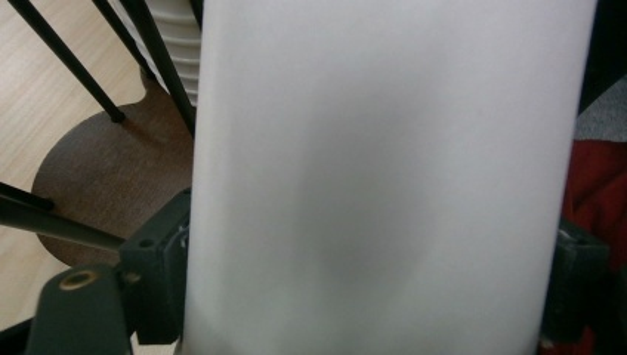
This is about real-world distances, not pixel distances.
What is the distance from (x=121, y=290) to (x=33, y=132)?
0.211 meters

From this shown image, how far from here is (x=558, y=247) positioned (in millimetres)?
65

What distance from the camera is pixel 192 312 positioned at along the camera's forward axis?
6.7cm

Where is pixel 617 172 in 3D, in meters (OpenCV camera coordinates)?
(0.245, -0.004, 0.257)

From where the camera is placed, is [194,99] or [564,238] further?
[194,99]

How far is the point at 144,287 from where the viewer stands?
6.6 cm

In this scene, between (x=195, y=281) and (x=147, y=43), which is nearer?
(x=195, y=281)

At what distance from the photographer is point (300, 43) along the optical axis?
2.03 inches

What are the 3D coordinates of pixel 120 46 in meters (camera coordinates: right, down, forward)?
(-0.145, -0.098, 0.239)

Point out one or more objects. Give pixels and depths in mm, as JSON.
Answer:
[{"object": "cup", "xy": [385, 178], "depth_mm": 53}]

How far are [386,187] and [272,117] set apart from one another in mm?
22

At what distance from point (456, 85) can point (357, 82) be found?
1.6cm

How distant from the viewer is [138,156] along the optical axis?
0.636ft

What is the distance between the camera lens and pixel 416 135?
5.2 cm

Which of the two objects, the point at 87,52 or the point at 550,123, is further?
the point at 87,52

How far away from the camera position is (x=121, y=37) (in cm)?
18.5

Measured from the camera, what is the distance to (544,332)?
0.068 metres

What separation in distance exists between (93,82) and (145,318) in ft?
0.516
